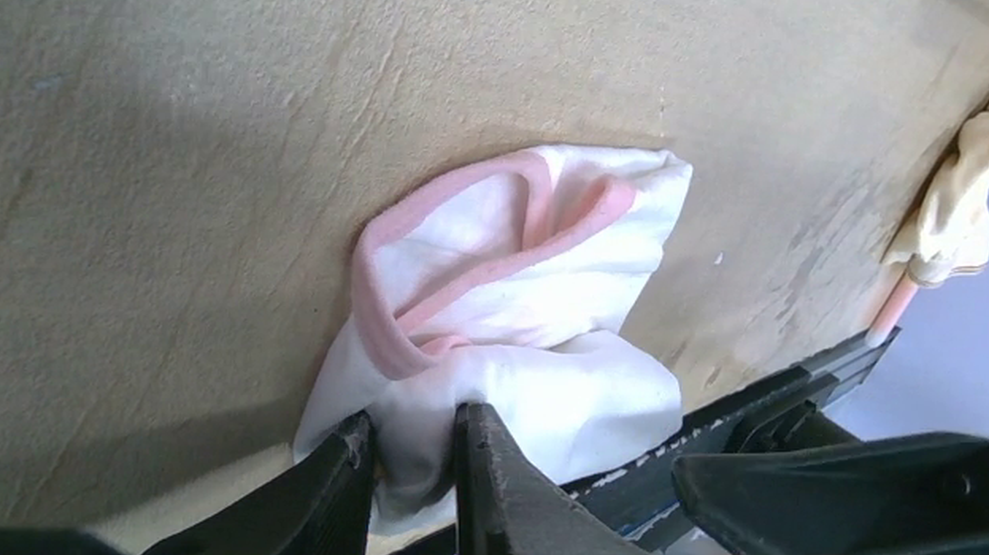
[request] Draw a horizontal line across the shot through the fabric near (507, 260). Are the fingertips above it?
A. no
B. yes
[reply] A. no
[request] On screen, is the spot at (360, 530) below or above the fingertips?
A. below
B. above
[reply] A. below
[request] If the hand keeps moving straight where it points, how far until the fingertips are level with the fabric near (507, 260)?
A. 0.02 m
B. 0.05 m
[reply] A. 0.02 m
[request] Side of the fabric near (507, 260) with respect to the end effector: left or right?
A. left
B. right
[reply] B. right
